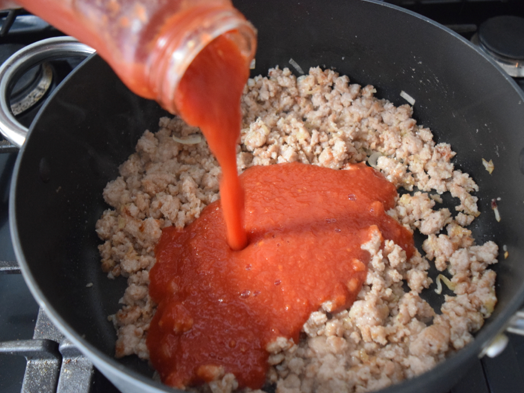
Along the camera's viewing axis, the stove burner ring located at (x=514, y=44) is 41.4 centimeters out.
The range from the camera to the jar neck is 25.7 centimeters.
The distance from the camera to the metal pot handle located at (x=18, y=68) is 34.3 centimeters.
